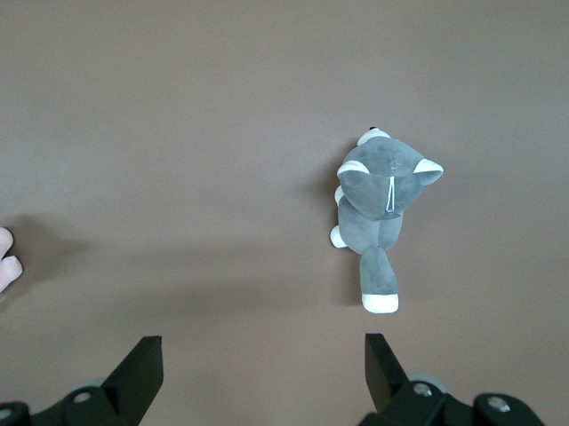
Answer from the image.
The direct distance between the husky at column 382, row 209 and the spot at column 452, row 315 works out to 29.9 cm.
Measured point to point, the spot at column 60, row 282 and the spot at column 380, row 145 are 58.2 cm apart.
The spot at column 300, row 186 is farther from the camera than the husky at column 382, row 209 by 13.1 cm.
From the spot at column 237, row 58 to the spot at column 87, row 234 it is 40.0 cm.
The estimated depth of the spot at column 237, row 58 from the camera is 58.0 cm.
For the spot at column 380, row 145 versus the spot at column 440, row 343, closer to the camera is the spot at column 380, row 145.
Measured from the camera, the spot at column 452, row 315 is 62.1 cm away.
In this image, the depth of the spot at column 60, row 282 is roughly 59.9 cm.
